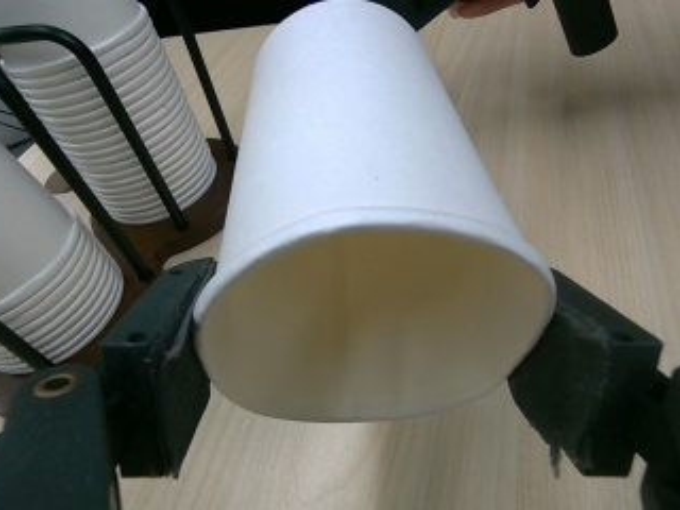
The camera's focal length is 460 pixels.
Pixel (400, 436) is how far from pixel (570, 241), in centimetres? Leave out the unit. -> 12.5
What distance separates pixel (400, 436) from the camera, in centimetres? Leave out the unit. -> 17.4
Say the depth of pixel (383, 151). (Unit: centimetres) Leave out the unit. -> 7.0
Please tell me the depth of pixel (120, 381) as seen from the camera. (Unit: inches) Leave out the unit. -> 2.5
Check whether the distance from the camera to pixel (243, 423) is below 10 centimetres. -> no
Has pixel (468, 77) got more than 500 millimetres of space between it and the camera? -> no
